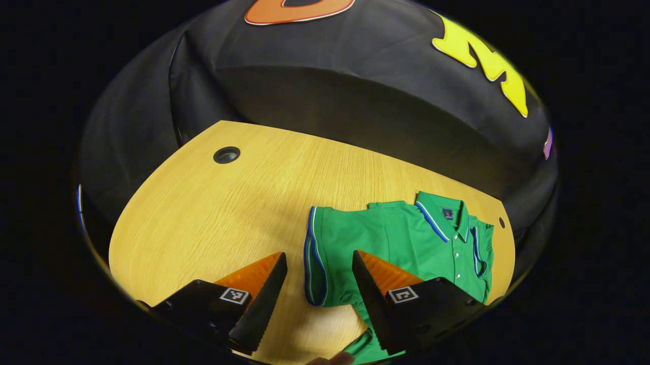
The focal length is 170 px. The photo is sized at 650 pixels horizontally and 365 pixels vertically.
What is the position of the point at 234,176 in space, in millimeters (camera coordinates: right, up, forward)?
(-136, 16, 222)

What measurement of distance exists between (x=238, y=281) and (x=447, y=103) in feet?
1.351

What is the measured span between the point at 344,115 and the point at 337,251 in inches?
10.92

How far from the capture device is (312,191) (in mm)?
233

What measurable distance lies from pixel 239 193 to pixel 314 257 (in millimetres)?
139

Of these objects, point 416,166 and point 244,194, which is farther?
point 416,166

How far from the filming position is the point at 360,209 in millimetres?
228

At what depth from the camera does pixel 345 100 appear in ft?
0.883

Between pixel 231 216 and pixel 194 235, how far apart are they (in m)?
0.061

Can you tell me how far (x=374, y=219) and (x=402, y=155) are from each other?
216mm

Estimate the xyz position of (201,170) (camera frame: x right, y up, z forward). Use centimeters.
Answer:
(-20.5, 2.9, 21.5)

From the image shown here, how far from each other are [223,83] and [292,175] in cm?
33.0

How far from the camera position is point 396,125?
28.5 cm

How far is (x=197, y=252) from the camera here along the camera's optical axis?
133 millimetres

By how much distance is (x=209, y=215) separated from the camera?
0.559 feet

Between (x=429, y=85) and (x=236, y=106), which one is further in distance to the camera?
(x=236, y=106)

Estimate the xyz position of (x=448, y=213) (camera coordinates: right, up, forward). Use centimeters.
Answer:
(25.1, -6.3, 25.3)

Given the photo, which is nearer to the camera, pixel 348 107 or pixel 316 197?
pixel 316 197

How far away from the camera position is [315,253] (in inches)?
6.27

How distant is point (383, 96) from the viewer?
0.243 m

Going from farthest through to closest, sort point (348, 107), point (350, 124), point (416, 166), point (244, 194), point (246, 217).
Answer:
point (416, 166)
point (350, 124)
point (348, 107)
point (244, 194)
point (246, 217)

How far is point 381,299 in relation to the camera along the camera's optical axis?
0.067m

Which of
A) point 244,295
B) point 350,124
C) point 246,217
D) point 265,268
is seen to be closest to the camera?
point 244,295
